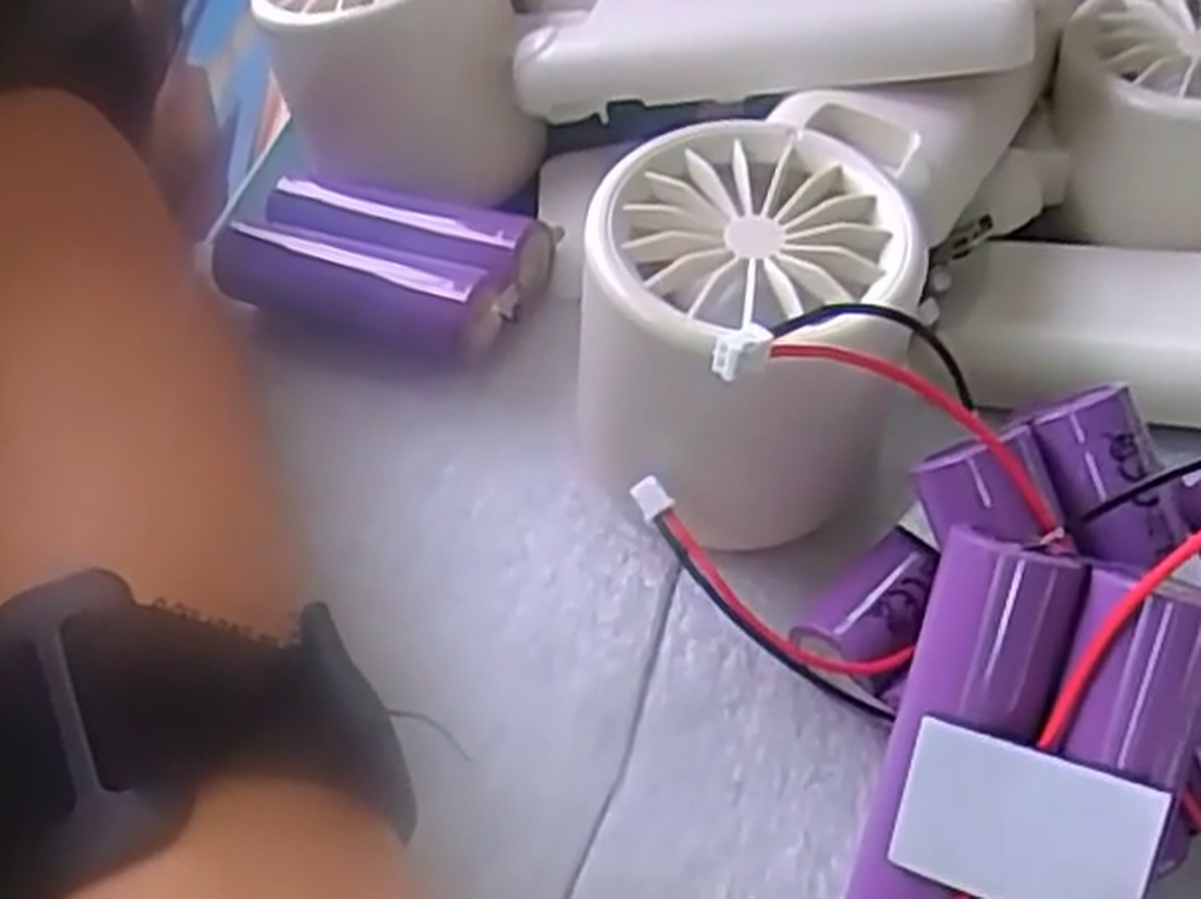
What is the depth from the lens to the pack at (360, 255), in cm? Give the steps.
Edge pixels: (214, 238), (534, 296)
Actual size across the view ≈ 6.9 cm
Size in the image = sqrt((534 - 214)^2 + (296 - 238)^2) = 325 px
Focal length ≈ 1270 px
Depth = focal length * actual size / size in the image = 1270 * 6.9 / 325 = 27.0 cm
